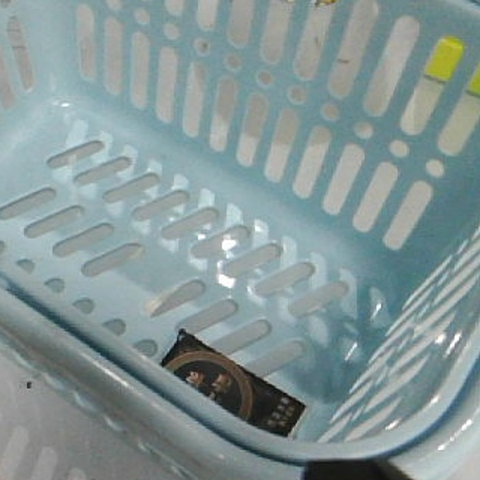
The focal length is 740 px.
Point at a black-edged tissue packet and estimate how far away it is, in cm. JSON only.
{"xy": [222, 380], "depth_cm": 36.8}
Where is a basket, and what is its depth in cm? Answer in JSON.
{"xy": [315, 176], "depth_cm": 40.6}
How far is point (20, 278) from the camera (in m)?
0.221
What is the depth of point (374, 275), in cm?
42.0
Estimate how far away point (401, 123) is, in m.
0.345
